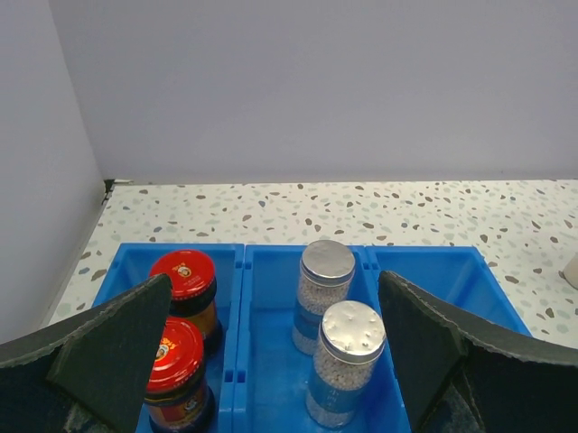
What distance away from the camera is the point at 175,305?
35.2cm

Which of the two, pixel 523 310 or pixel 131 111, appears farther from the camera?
pixel 131 111

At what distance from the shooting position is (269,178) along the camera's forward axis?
0.787 meters

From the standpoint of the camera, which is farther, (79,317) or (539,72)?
(539,72)

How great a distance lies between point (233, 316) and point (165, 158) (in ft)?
1.585

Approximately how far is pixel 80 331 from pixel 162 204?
628 mm

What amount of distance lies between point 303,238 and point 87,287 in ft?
1.139

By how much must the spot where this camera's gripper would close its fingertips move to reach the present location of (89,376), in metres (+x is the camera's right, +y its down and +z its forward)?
(-0.043, 0.015, -0.061)

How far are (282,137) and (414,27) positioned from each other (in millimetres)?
313

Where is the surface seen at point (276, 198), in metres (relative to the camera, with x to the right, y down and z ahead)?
(-0.036, -0.042, 0.715)

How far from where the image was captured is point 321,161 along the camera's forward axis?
773 mm

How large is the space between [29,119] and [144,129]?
210mm

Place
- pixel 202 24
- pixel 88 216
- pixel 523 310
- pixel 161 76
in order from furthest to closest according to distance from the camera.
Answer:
pixel 88 216 > pixel 161 76 > pixel 202 24 > pixel 523 310

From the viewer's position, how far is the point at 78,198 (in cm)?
63.4

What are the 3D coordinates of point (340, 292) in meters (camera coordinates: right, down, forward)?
(0.049, 0.078, 0.374)

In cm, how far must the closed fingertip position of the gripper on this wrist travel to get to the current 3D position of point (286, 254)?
29.2

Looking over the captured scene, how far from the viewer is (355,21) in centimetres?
60.2

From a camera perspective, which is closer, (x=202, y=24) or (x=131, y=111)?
(x=202, y=24)

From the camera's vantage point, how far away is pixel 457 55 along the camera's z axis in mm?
657

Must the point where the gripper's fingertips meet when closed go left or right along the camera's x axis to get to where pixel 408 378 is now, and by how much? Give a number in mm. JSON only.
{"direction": "right", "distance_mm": 44}

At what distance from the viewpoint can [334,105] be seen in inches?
27.38

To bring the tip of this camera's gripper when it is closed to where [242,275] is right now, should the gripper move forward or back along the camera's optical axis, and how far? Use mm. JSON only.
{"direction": "forward", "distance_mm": 254}

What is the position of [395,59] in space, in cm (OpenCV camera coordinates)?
(18.7, -29.7, 65.0)

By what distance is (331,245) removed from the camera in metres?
0.390

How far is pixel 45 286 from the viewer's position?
1.728ft

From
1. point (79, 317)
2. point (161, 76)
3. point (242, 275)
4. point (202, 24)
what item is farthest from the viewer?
point (161, 76)

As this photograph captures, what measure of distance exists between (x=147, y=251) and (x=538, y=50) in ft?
2.555
